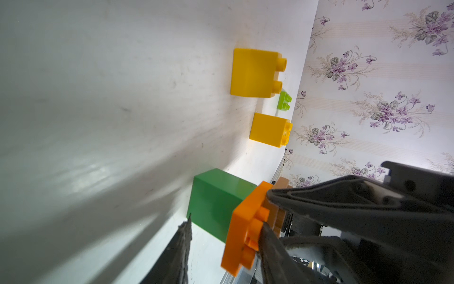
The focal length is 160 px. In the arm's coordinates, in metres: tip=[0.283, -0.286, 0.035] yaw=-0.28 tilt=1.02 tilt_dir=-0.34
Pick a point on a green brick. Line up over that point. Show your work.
Green brick: at (216, 201)
Going straight down, the gripper lands at: (224, 230)
Offset right in the picture ≈ 0.010 m (measured in the arm's xy plane; from this camera angle, the point appears left of the landing spot)
Offset up in the picture ≈ 0.006 m
Picture right, in the arm's axes = (cos(yaw), sin(yaw)) = (cos(-0.28), sin(-0.28)) = (0.961, -0.276)
Picture up, in the arm's axes = (-sin(yaw), cos(yaw)) = (0.276, 0.961)
Move = offset right × picture right + offset up × picture up = 0.010 × (0.961, -0.276) + 0.006 × (0.276, 0.961) = (0.011, 0.003) m
New position = tip + move = (0.283, -0.286) + (0.011, 0.003) = (0.294, -0.283) m
Length of the move = √(0.011² + 0.003²) = 0.011 m
Already lined up (within 0.02 m)? 0.011 < 0.02, so yes
